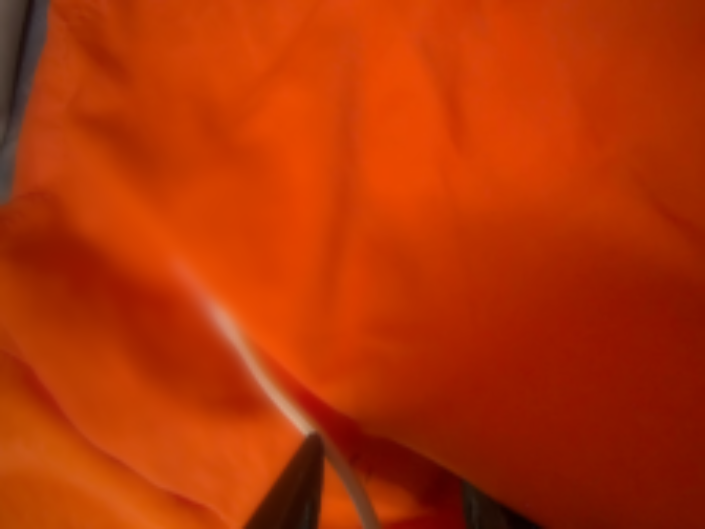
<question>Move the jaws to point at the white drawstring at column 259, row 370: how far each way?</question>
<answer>1.8 inches left, 0.1 inches up</answer>
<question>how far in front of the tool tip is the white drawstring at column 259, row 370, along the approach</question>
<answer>1.1 inches</answer>
